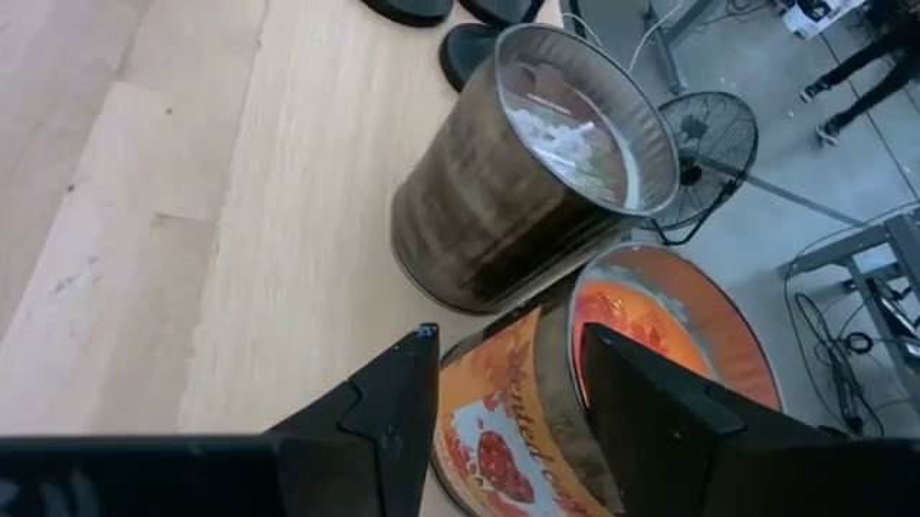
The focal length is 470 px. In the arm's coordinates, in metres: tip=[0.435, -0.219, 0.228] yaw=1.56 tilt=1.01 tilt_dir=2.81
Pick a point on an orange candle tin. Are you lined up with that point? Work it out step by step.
Orange candle tin: at (498, 397)
Spot straight below the gripper: (311, 473)
Gap right in the picture: about 0.010 m
Gap up in the picture: about -0.006 m (measured parallel to the ground, though from here the point appears above the landing spot)
Picture right, in the arm's axes = (cos(yaw), sin(yaw)) = (cos(1.56), sin(1.56)) = (0.011, 1.000)
Picture up, in the arm's axes = (-sin(yaw), cos(yaw)) = (-1.000, 0.011)
Move = gap right * picture right + gap up * picture up = 0.010 * (0.011, 1.000) + (-0.006) * (-1.000, 0.011) = (0.006, 0.010) m
New position = tip + move = (0.435, -0.219) + (0.006, 0.010) = (0.441, -0.209) m
Distance to move = sqrt(0.006^2 + 0.010^2) = 0.012 m
Lined up (within 0.02 m)? 0.012 < 0.02, so yes
